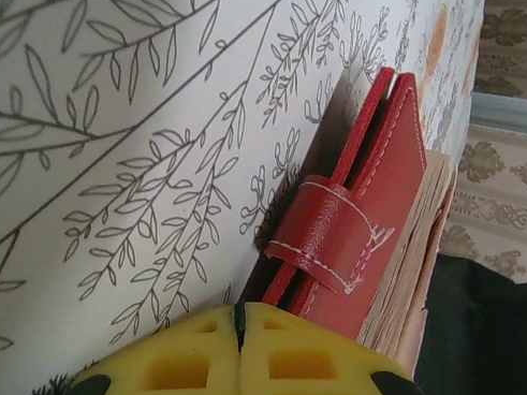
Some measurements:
the red wallet at 359,220 forward separation from the gripper tips along the gripper's axis (millimetres): 16
the red wallet at 359,220 lateral offset relative to the gripper (millimetres; positive means left): -29
the red wallet at 359,220 vertical misalignment, end effector frame (millimetres; count down as positive): -17
